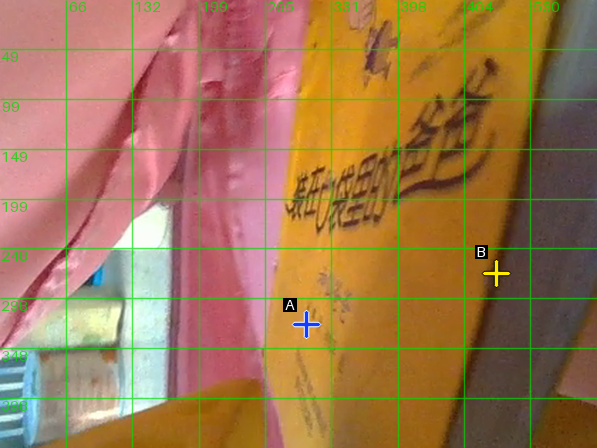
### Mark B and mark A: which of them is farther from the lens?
mark A

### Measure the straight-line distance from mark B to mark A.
~6.1 cm

